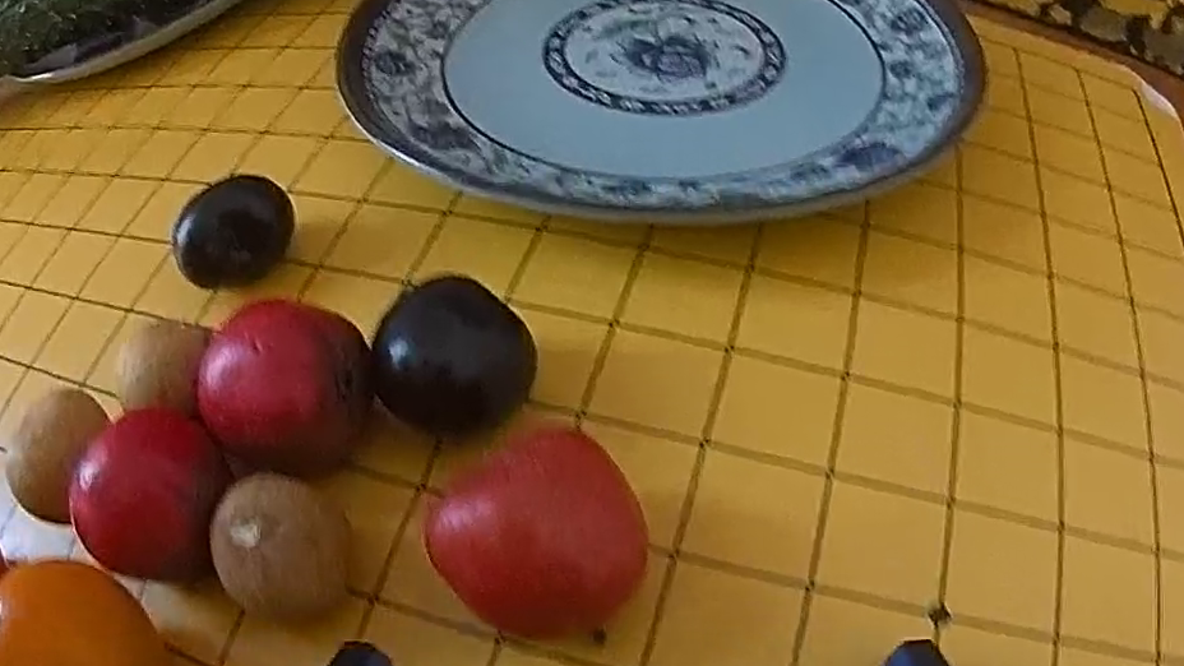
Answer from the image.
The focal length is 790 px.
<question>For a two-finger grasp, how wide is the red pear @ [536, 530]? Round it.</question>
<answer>3 cm</answer>
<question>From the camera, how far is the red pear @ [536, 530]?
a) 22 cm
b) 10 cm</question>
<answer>b</answer>
